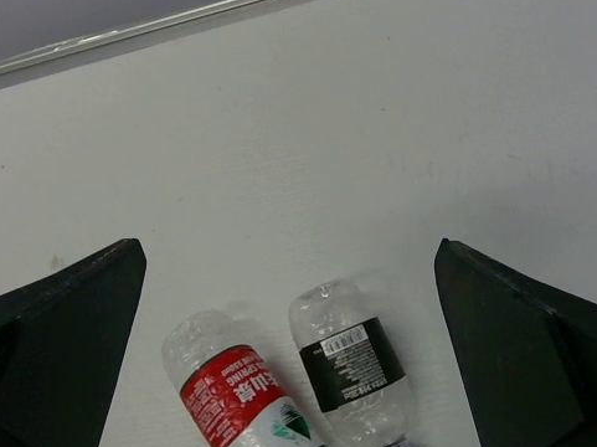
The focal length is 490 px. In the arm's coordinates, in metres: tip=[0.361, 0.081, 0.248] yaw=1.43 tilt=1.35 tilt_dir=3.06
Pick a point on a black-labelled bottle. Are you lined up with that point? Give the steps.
Black-labelled bottle: pixel (350, 364)
Going straight down, the gripper lands at: (370, 349)
Offset right in the picture ~ -0.013 m
Offset up in the picture ~ -0.009 m
Picture right, in the arm's axes = (cos(yaw), sin(yaw)) = (cos(1.43), sin(1.43)) = (0.140, 0.990)
Picture up, in the arm's axes = (-sin(yaw), cos(yaw)) = (-0.990, 0.140)
Move = offset right * picture right + offset up * picture up = -0.013 * (0.140, 0.990) + (-0.009) * (-0.990, 0.140) = (0.007, -0.014) m
Goal = tip + move = (0.361, 0.081) + (0.007, -0.014) = (0.368, 0.067) m
Length of the move = sqrt(0.007**2 + (-0.014)**2) = 0.016 m
Lined up (within 0.02 m)? 0.016 < 0.02, so yes
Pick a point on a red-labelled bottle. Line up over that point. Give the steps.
Red-labelled bottle: pixel (248, 409)
Going straight down, the gripper lands at: (370, 349)
Offset right in the picture ~ -0.080 m
Offset up in the picture ~ -0.035 m
Picture right, in the arm's axes = (cos(yaw), sin(yaw)) = (cos(1.43), sin(1.43)) = (0.140, 0.990)
Picture up, in the arm's axes = (-sin(yaw), cos(yaw)) = (-0.990, 0.140)
Move = offset right * picture right + offset up * picture up = -0.080 * (0.140, 0.990) + (-0.035) * (-0.990, 0.140) = (0.023, -0.084) m
Goal = tip + move = (0.361, 0.081) + (0.023, -0.084) = (0.384, -0.003) m
Length of the move = sqrt(0.023**2 + (-0.084)**2) = 0.087 m
Lined up already (within 0.02 m)? 0.087 >= 0.02, so no
